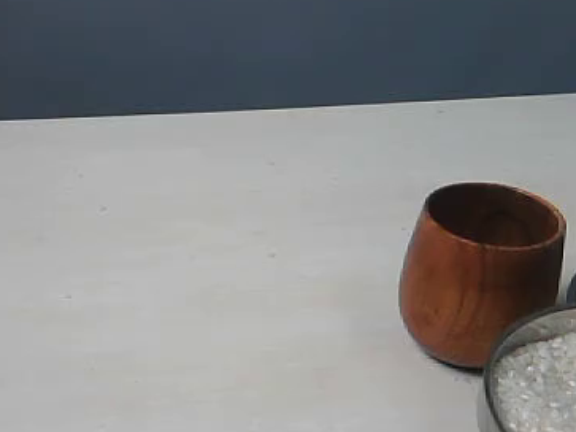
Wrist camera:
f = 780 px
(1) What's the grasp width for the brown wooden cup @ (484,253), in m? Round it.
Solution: about 0.07m
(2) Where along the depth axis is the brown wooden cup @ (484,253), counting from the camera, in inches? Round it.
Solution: about 14in
